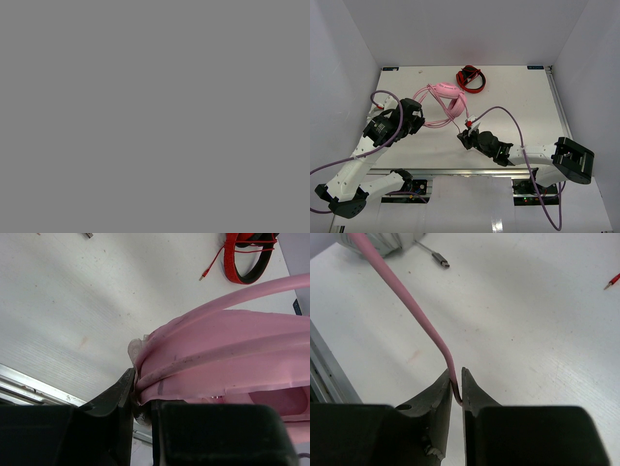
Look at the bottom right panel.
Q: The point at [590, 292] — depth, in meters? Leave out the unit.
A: 0.297
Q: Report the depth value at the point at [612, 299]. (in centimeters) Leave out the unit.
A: 28.5
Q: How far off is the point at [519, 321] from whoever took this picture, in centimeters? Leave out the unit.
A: 29.7
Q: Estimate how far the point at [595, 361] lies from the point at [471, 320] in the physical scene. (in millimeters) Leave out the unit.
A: 189
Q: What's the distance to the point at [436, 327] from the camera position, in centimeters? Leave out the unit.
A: 31.9
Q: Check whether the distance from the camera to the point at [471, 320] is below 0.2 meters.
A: No
